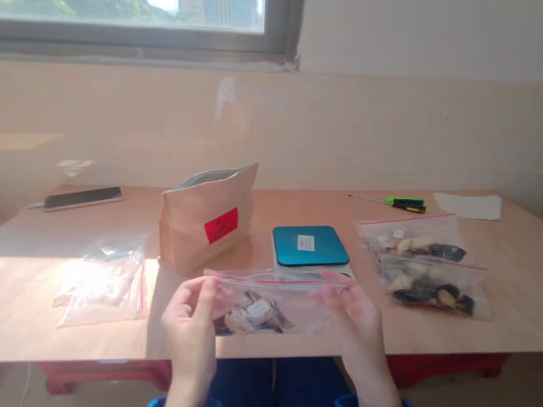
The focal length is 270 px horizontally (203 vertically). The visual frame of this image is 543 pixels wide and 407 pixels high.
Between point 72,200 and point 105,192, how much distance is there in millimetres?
73

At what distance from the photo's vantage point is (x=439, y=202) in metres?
0.735

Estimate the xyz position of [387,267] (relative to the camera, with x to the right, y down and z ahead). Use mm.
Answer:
(196, 144, 462)

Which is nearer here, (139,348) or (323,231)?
(139,348)

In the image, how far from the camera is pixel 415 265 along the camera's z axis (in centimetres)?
45.3

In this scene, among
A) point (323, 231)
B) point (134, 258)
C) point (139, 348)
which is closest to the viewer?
point (139, 348)

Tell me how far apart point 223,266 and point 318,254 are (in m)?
0.170

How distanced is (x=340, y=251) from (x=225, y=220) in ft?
0.729

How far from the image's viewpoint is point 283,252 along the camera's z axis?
493mm

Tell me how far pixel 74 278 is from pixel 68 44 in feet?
1.873

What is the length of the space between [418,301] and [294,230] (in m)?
0.254

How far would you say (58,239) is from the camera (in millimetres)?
522

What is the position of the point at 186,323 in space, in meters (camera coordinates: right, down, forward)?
(-0.082, 0.154, 0.263)

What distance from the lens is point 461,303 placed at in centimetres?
41.5

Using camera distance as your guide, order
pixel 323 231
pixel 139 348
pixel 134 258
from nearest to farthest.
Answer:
pixel 139 348
pixel 134 258
pixel 323 231

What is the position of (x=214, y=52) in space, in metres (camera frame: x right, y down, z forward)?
(-0.112, -0.395, 0.533)

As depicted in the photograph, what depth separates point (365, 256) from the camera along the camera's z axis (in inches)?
20.18

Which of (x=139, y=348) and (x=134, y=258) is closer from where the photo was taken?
(x=139, y=348)

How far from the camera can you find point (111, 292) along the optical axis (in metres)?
0.420

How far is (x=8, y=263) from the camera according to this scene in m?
0.467

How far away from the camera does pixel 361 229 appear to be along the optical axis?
0.554 metres

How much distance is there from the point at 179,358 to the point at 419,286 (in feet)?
1.160
